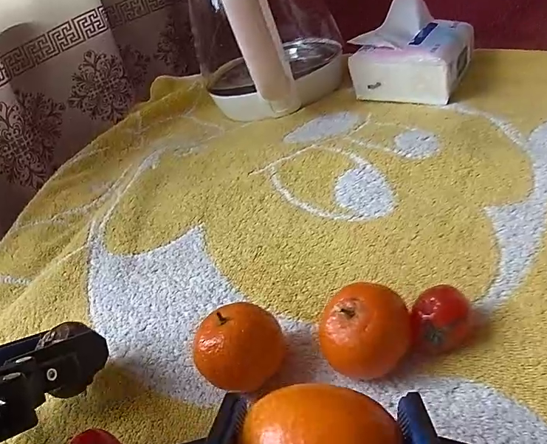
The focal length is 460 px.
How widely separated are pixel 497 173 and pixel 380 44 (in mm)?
183

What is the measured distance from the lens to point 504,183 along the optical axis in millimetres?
256

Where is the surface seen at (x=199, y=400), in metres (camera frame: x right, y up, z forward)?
(-0.035, -0.080, 0.194)

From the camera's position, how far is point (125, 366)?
0.23m

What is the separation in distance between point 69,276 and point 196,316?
13.0 centimetres

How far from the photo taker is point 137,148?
0.49 metres

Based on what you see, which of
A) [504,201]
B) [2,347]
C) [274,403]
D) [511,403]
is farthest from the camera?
[504,201]

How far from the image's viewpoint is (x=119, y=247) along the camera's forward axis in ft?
1.06

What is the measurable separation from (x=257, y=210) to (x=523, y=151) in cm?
18.7

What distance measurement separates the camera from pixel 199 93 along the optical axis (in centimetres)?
53.2

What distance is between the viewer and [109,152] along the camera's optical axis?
48.2 cm

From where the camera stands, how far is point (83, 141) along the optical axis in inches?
30.79

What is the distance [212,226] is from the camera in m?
0.31

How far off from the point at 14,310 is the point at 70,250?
6.6 centimetres

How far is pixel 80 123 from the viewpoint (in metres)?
0.77

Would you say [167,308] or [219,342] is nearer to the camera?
[219,342]

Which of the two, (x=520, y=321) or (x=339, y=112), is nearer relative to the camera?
(x=520, y=321)

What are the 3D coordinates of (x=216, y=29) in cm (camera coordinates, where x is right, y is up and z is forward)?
(-6.0, 19.7, 43.2)

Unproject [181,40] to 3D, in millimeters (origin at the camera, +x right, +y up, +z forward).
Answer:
(-210, 411, 949)

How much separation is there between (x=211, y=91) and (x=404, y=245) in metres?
0.31

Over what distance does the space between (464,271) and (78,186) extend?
380mm

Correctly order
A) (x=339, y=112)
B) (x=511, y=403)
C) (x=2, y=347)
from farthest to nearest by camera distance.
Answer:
(x=339, y=112)
(x=2, y=347)
(x=511, y=403)

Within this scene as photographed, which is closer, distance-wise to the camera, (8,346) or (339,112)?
(8,346)
